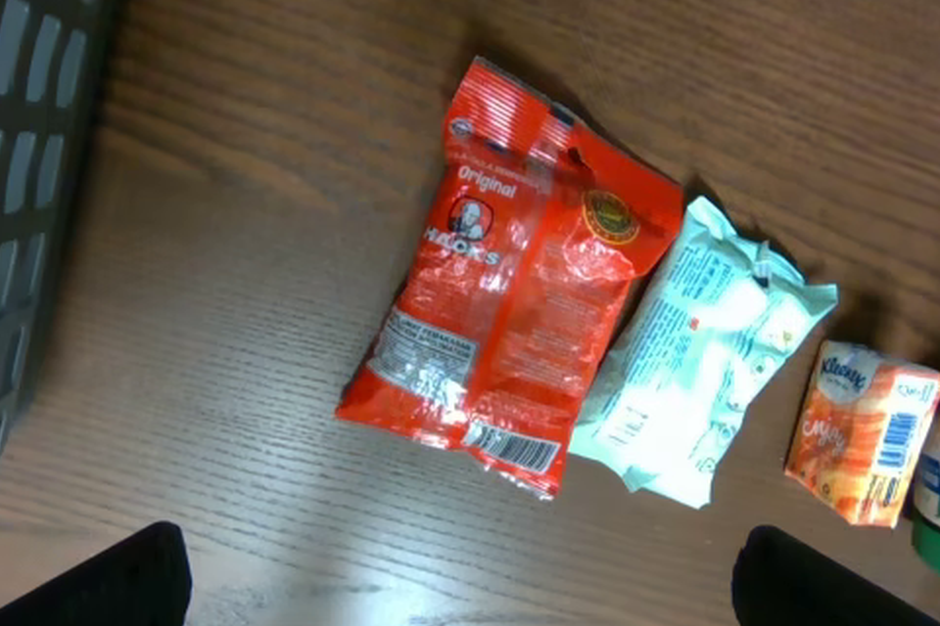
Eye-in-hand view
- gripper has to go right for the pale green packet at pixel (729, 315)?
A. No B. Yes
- B
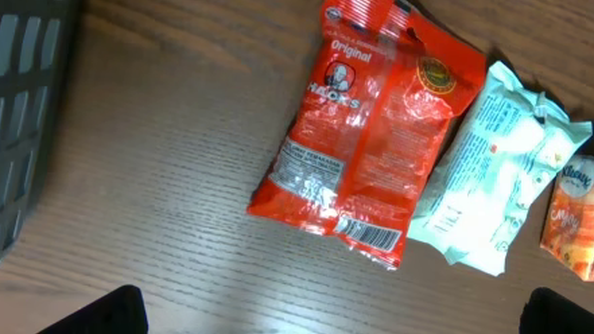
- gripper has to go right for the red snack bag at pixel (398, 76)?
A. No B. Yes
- B
